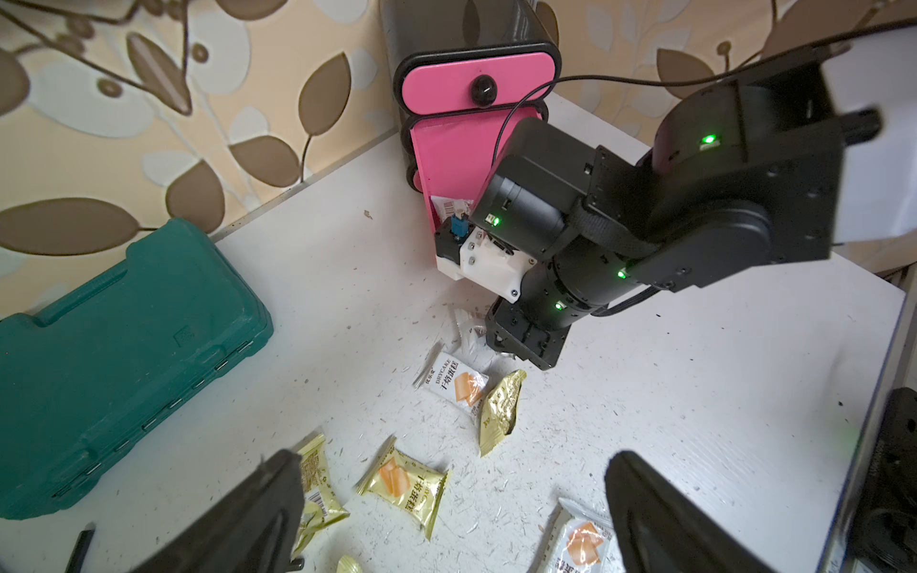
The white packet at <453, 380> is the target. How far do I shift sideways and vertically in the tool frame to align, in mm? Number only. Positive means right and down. -3, 150
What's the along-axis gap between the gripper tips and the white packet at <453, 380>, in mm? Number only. 198
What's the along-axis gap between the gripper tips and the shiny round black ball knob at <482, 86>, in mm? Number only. 346
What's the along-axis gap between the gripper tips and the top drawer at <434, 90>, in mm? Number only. 350
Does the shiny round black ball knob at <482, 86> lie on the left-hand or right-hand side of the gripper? right
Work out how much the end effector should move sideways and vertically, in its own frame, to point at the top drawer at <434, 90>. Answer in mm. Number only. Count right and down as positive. -24, -108
